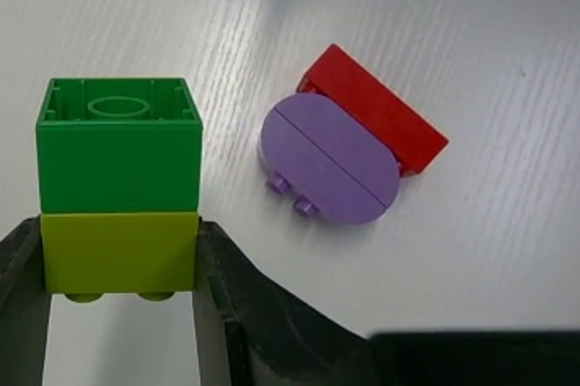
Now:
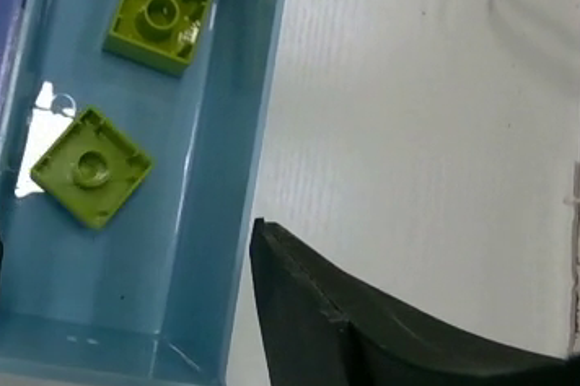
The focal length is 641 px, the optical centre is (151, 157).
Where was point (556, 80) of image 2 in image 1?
out of view
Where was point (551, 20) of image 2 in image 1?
out of view
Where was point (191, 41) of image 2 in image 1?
out of view
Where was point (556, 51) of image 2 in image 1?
out of view
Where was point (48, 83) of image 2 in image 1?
out of view
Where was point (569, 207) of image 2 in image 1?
out of view
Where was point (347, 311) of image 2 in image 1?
on the gripper
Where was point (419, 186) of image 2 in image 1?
out of view
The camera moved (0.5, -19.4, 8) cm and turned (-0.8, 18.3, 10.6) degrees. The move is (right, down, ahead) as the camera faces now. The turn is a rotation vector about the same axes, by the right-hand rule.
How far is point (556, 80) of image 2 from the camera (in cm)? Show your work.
In image 1: out of view, so can't triangulate
Estimated depth ≈ 28.9 cm
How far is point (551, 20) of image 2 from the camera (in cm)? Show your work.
In image 1: out of view, so can't triangulate
Estimated depth ≈ 29.2 cm
